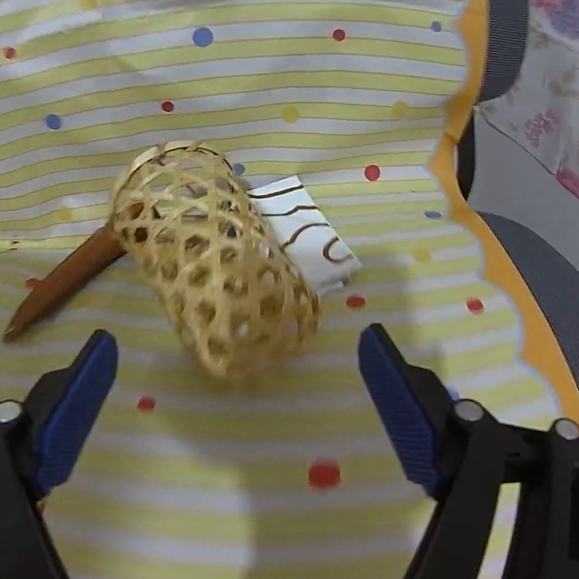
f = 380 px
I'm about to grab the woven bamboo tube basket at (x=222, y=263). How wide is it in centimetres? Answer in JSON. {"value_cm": 7.0}
